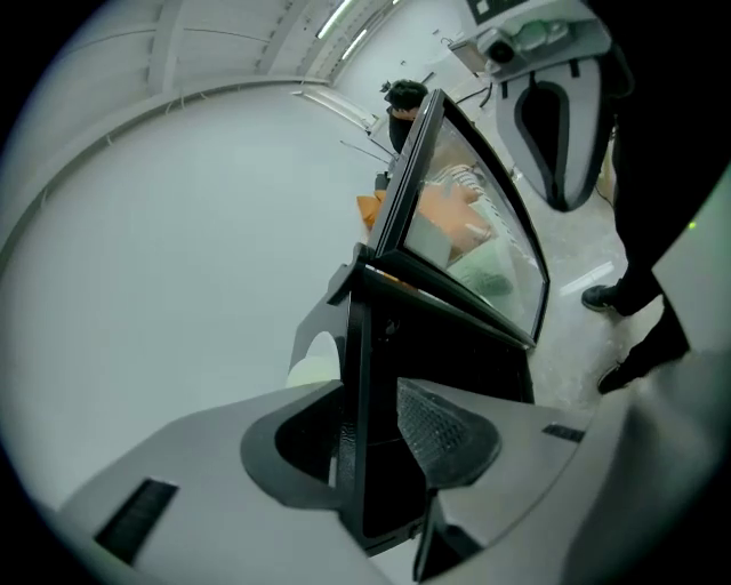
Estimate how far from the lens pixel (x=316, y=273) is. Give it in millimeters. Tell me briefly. Pixel (x=316, y=273) appears at a camera distance of 825 mm.
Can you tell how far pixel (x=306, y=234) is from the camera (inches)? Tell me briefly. Along the camera's viewing axis, pixel (x=306, y=234) is 34.8 in out.
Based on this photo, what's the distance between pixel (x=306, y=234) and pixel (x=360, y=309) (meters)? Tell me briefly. The segment joining pixel (x=306, y=234) and pixel (x=360, y=309) has a length of 0.817 m.
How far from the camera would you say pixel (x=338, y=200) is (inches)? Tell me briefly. Looking through the camera, pixel (x=338, y=200) is about 45.9 in away.
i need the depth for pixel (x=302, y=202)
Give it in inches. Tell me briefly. The z-distance from the camera to pixel (x=302, y=202) is 37.8 in.
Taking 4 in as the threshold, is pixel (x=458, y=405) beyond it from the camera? no
